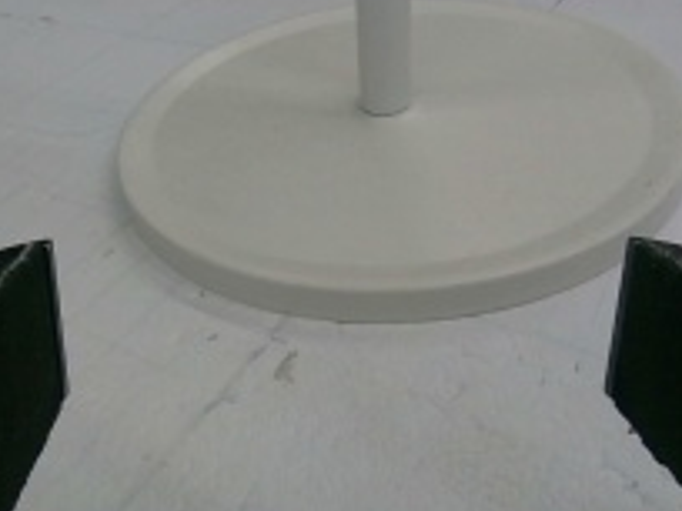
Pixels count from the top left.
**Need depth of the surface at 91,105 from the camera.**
~33 centimetres

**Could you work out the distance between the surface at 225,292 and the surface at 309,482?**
~7 centimetres

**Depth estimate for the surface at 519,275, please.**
~20 centimetres

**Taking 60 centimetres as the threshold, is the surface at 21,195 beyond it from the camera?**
no

